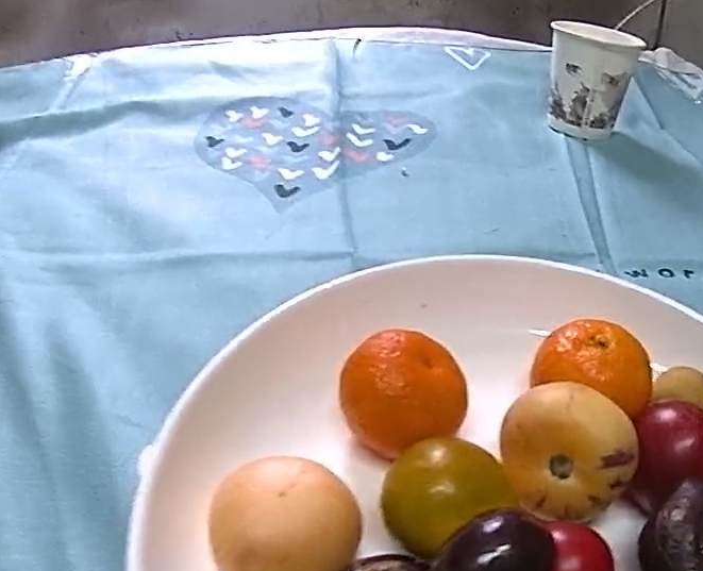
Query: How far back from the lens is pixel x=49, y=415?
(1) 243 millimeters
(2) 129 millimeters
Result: 1
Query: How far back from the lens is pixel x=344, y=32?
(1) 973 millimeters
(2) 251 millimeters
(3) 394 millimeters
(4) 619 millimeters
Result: 4
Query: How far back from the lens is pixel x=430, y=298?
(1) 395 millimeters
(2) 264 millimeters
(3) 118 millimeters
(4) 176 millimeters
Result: 2
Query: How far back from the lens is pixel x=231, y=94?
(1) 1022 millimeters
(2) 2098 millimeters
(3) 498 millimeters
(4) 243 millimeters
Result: 3
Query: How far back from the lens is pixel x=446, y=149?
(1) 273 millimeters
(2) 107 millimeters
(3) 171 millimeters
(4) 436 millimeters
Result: 4
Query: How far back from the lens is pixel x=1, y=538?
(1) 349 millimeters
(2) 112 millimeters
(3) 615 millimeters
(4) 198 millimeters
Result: 4
